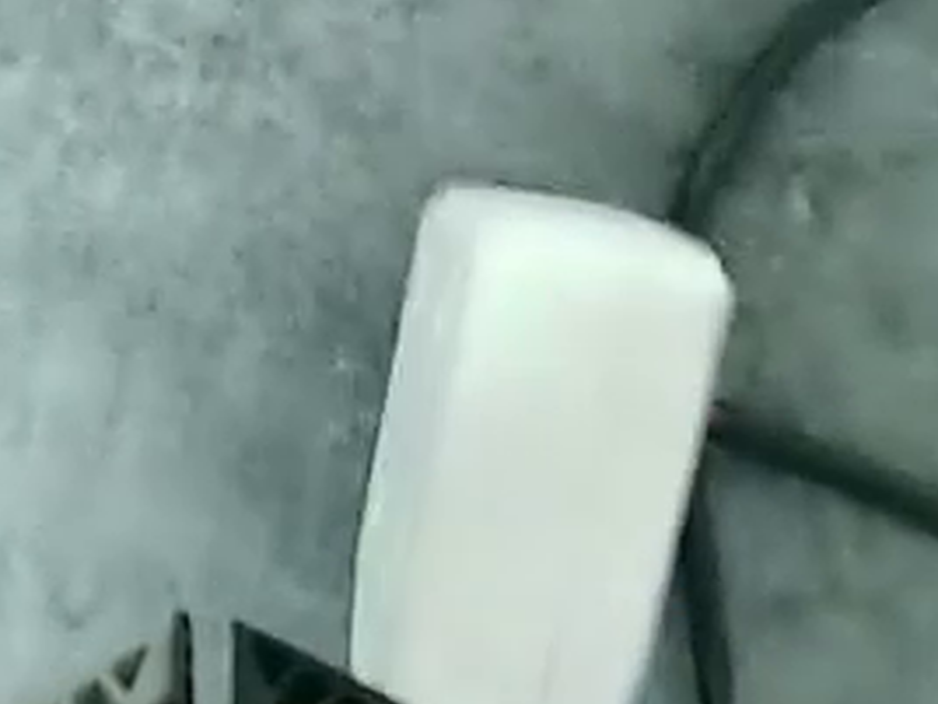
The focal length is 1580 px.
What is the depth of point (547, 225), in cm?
13.5
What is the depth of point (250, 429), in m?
0.15
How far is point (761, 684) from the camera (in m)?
0.16
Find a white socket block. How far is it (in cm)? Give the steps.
Pixel: (561, 344)
Edge pixels: (377, 460), (677, 529)
Apparent size = √((677 − 377)² + (529 − 460)²) = 308 px
True size ≈ 2.8 cm
Distance from the camera = focal length × true size ÷ apparent size = 1580 × 2.8 ÷ 308 = 14.4 cm
